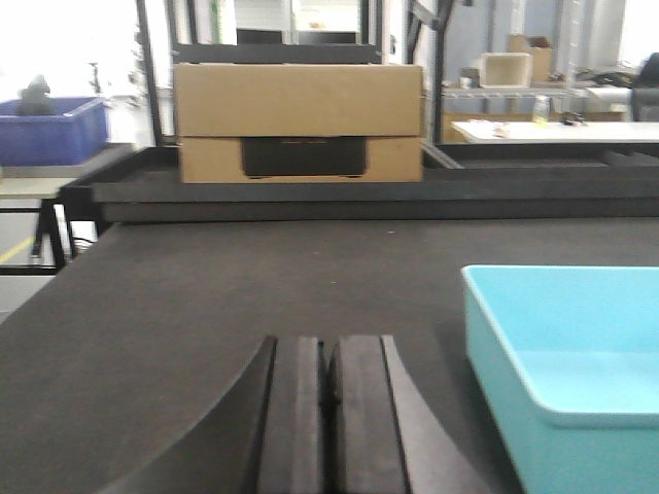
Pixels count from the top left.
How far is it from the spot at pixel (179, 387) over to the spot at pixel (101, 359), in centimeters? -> Around 10.9 centimeters
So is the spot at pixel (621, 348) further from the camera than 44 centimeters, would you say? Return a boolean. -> True
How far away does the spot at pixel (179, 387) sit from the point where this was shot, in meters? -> Around 0.507 meters
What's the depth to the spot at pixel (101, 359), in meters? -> Around 0.554 meters
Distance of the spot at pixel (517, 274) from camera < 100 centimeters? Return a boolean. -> True
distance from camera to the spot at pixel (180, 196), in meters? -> Around 0.947 meters
